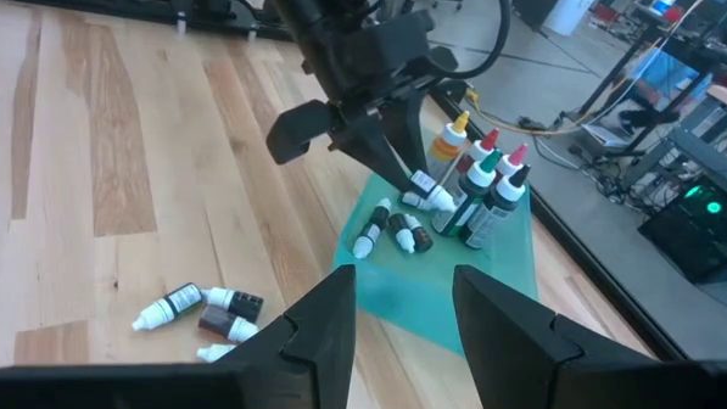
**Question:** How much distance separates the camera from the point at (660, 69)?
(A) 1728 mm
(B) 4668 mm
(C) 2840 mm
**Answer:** C

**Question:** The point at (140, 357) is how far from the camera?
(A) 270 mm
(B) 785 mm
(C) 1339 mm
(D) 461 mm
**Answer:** A

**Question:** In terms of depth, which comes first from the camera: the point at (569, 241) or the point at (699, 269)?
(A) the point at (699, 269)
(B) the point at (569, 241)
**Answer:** B

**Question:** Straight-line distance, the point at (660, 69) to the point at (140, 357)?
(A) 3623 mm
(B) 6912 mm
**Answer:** A

